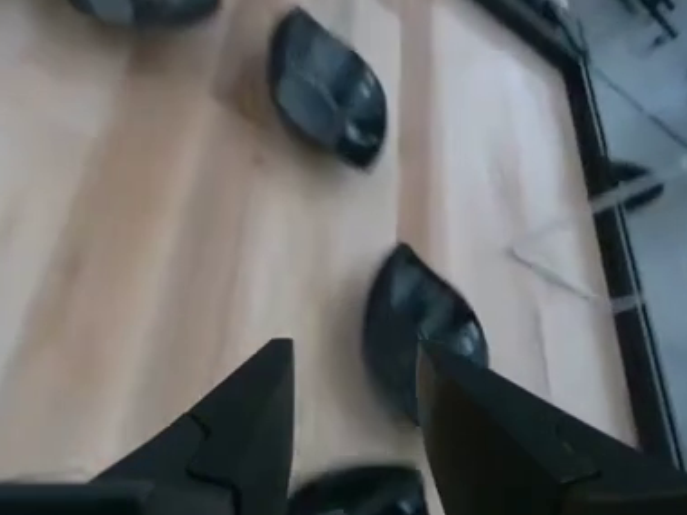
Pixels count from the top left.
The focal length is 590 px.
**Based on this photo, what's the distance between the spot at pixel [304, 103] and the spot at pixel [478, 42]? [metres]**
0.289

**Compare the depth of the spot at pixel [259, 120] and the spot at pixel [653, 22]. Which is farther?**
spot at pixel [653, 22]

**Which sits in front relative to the camera, the spot at pixel [478, 42] or the spot at pixel [657, 100]?**
spot at pixel [478, 42]

**If I drew a straight line from the spot at pixel [469, 44] to the spot at pixel [653, 22], how long would it be? [metres]**
4.378

**How do the spot at pixel [304, 103] and the spot at pixel [469, 44] compare, which is closer to the camera?**
spot at pixel [304, 103]

**What's the range from the camera to the spot at pixel [534, 73]? [metres]**
0.605

**Please determine how far apart the spot at pixel [657, 100] and the spot at pixel [259, 120] are. [metres]**
3.891

